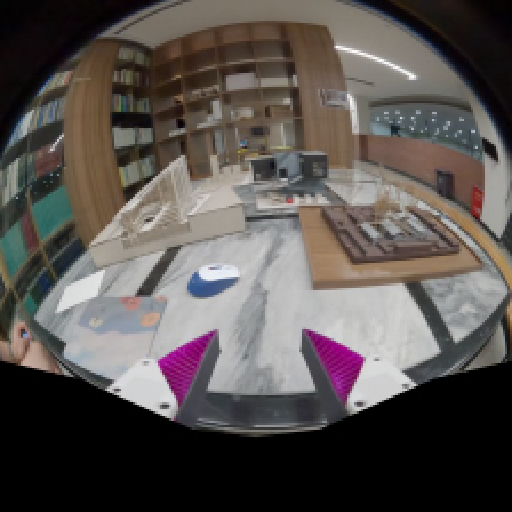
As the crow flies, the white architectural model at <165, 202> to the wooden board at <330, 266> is 21 in.
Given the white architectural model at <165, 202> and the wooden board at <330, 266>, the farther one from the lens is the white architectural model.
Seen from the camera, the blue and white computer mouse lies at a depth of 15 in.
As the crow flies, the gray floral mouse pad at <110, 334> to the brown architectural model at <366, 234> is 24 in.
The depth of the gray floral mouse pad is 11 in.
